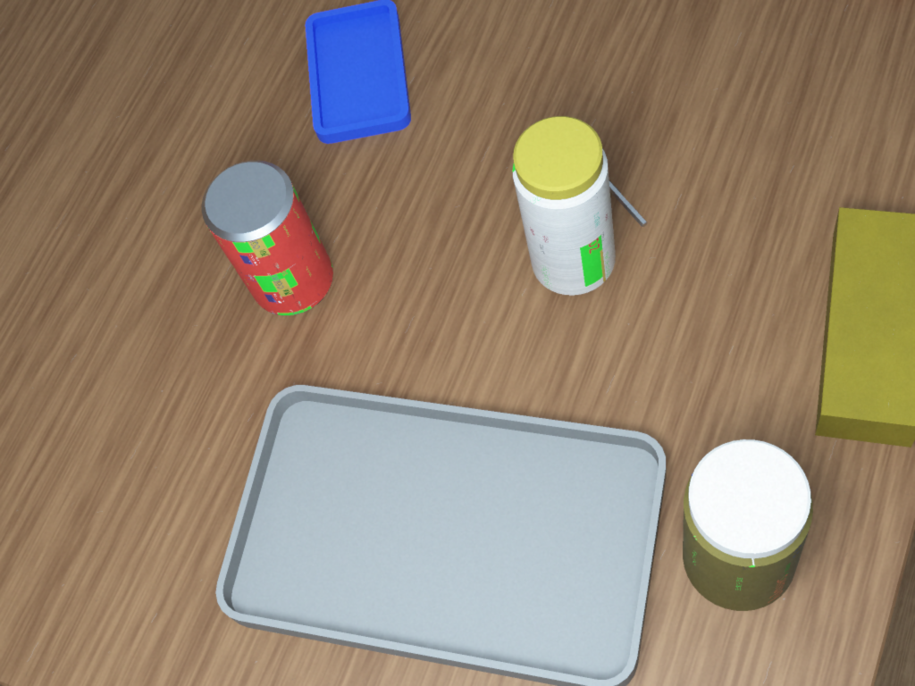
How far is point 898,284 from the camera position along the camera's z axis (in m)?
0.855

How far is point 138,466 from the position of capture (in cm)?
92.9

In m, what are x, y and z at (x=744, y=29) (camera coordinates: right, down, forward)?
(0.231, -0.252, 1.012)

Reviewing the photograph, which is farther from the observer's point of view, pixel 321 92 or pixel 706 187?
pixel 321 92

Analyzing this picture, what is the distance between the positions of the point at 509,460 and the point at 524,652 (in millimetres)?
134

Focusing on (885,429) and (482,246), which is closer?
(885,429)

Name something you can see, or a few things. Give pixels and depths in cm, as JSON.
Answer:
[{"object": "can", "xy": [268, 237], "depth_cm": 86.0}, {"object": "tray", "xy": [449, 535], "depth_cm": 86.6}]

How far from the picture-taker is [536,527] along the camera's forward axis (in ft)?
2.817

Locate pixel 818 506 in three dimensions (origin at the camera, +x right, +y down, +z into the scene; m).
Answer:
(0.241, 0.109, 0.838)

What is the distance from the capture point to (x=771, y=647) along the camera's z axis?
2.637 feet

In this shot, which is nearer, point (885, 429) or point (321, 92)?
point (885, 429)

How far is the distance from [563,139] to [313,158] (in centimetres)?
27.9

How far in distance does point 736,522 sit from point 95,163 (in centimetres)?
63.2

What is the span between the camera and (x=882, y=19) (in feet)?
3.267

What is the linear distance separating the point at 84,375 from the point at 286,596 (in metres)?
0.249

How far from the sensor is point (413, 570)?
859 mm

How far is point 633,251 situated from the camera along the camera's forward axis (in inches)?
37.06

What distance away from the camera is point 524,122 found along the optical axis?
1.006 metres
